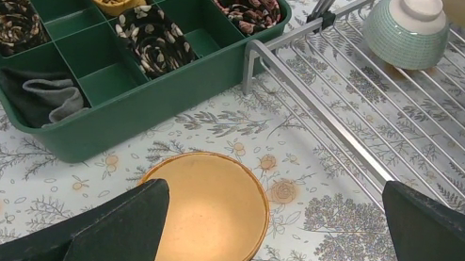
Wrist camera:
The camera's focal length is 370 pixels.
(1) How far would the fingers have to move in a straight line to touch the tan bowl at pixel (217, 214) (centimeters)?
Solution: 21.8 centimeters
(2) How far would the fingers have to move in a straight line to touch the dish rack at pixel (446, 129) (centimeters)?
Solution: 39.0 centimeters
